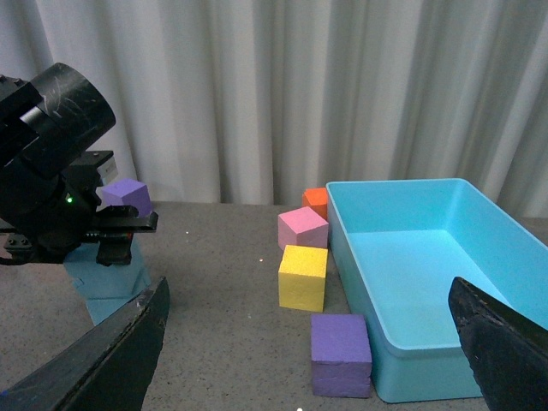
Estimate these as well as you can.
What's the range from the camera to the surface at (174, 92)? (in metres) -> The depth is 0.593 m.
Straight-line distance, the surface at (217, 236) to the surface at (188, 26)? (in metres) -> It comes to 0.352 m.
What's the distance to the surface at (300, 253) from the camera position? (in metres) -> Around 0.467 m.
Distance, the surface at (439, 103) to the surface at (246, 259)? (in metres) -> Looks like 0.462 m.
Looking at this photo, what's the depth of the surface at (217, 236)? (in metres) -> Its depth is about 0.610 m.
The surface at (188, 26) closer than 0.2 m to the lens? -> No.
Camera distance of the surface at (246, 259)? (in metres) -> The surface at (246, 259) sits about 0.556 m away.
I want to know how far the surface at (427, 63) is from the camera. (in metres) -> The depth is 0.605 m.
